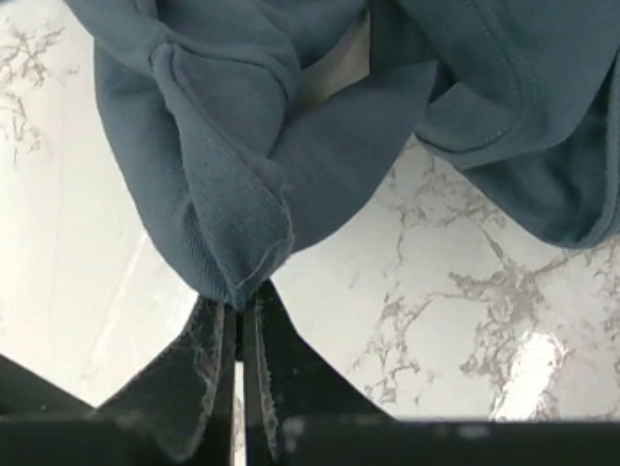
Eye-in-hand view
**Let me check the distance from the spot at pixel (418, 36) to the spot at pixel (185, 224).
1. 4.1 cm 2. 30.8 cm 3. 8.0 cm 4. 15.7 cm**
4.

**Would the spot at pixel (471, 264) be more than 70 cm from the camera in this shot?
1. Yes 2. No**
2.

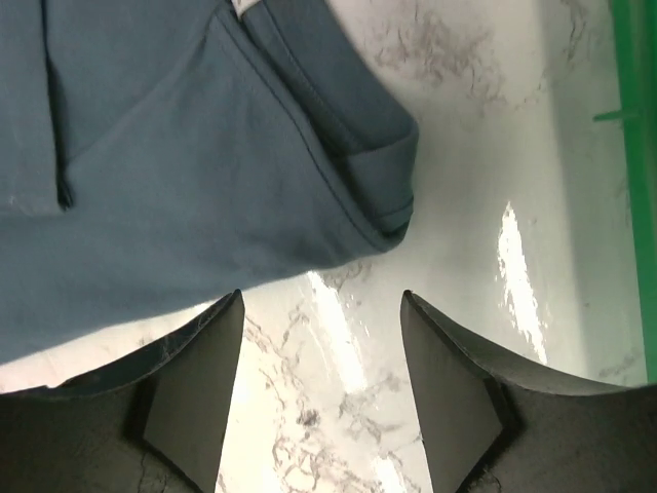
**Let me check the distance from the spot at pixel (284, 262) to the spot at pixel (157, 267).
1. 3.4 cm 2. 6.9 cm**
2.

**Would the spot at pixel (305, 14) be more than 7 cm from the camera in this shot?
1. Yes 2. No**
1.

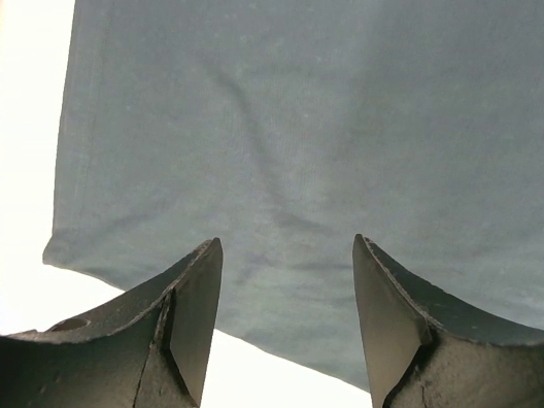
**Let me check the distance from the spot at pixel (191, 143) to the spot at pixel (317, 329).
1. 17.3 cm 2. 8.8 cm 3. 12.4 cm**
1.

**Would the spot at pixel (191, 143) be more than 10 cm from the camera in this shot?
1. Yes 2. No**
1.

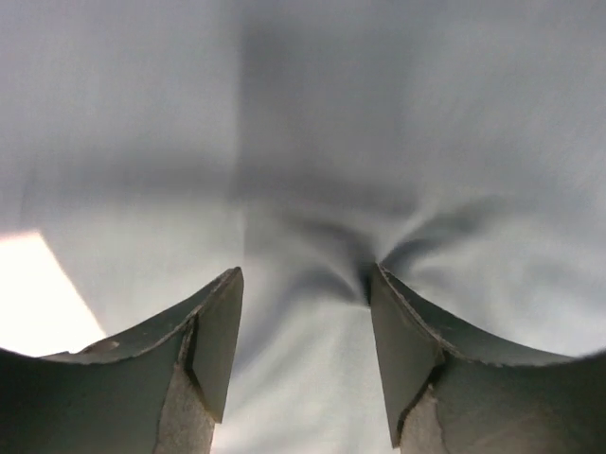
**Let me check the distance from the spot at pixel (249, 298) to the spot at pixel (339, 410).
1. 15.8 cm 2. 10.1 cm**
2.

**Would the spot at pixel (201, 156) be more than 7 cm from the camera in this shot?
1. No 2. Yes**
2.

